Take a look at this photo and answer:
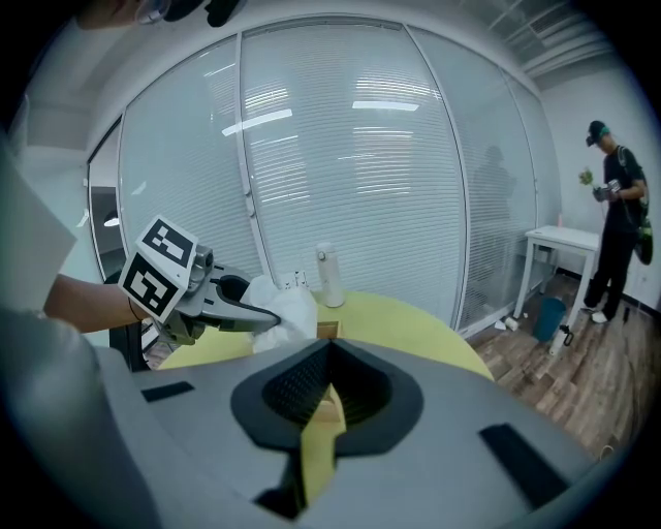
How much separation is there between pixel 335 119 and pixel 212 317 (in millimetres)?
763

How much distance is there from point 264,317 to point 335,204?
21.13 inches

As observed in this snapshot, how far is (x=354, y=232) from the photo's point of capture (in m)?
0.65

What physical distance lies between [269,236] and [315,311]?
49.1 centimetres

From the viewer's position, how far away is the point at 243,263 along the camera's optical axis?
24.62 inches

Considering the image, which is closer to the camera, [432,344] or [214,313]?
[214,313]

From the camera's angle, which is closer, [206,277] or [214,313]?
[214,313]

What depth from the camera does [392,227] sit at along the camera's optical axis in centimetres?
66.1

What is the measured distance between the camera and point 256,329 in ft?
0.60

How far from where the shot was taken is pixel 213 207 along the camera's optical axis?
550 millimetres

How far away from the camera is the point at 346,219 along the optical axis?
0.63m

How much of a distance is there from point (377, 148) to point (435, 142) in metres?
0.32

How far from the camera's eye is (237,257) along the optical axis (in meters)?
0.62

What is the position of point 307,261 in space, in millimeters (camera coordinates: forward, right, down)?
(668, -104, 1)

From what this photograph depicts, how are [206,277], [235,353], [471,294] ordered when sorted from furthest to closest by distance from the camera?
[471,294] > [235,353] > [206,277]

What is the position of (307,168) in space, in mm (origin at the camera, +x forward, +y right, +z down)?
(565, -96, -370)

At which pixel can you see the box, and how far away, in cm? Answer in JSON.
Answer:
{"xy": [326, 330], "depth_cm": 29.7}

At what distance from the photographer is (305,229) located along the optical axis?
63.1cm
